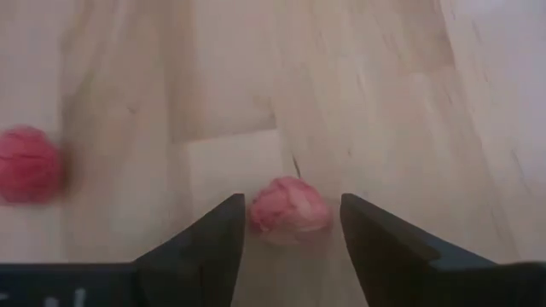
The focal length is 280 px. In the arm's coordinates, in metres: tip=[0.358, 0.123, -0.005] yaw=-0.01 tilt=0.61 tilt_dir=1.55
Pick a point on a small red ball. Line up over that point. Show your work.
Small red ball: at (31, 161)
Spot straight below the gripper: (297, 202)
Offset right in the image ≈ -0.097 m
Offset up in the image ≈ 0.013 m
Image right, in the arm's axes = (cos(yaw), sin(yaw)) = (cos(-0.01), sin(-0.01)) = (1.000, -0.010)
Image up, in the arm's axes = (-sin(yaw), cos(yaw)) = (0.010, 1.000)
Move = offset right * image right + offset up * image up = -0.097 * (1.000, -0.010) + 0.013 * (0.010, 1.000) = (-0.097, 0.014) m
Target = tip + move = (0.358, 0.123) + (-0.097, 0.014) = (0.261, 0.137) m
Distance to move = sqrt((-0.097)^2 + 0.014^2) = 0.098 m
Lined up before the move (within 0.02 m)? 0.098 >= 0.02, so no
